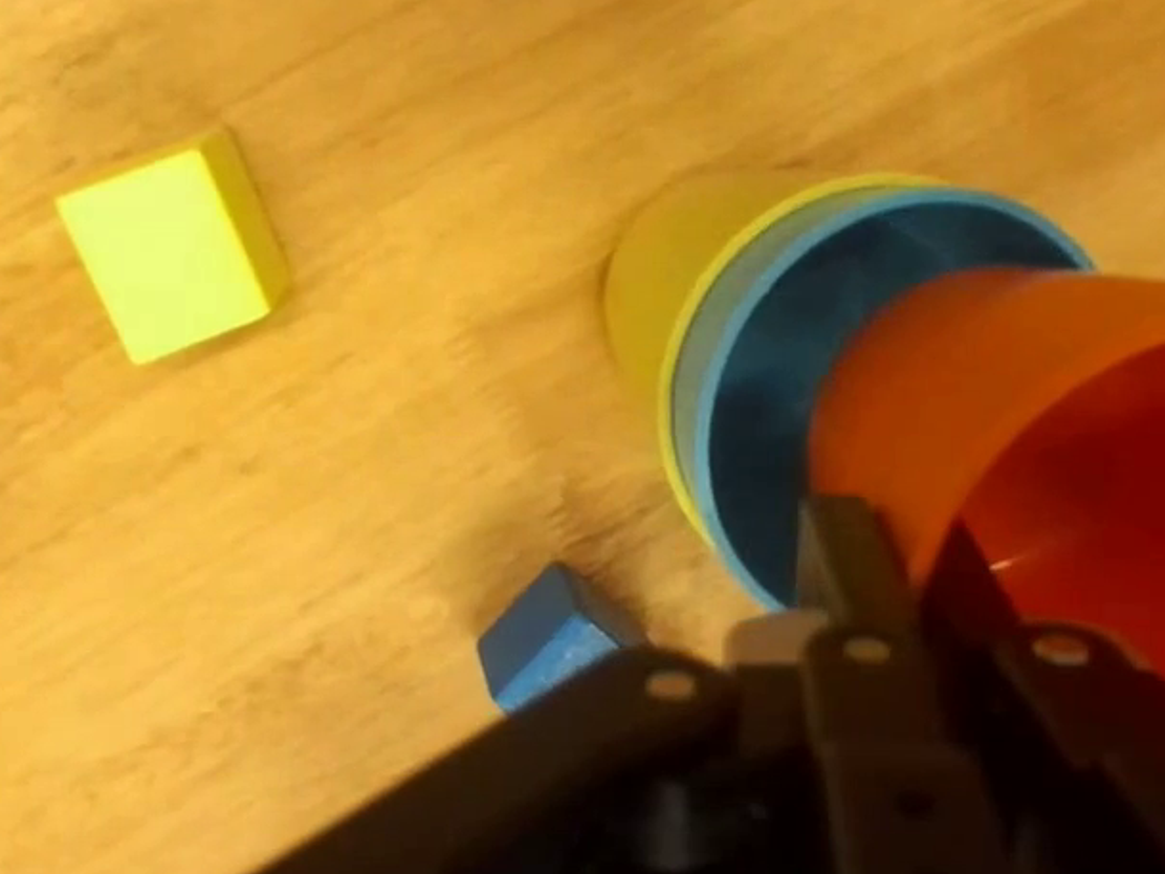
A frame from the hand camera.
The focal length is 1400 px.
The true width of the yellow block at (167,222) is 3.4 centimetres.
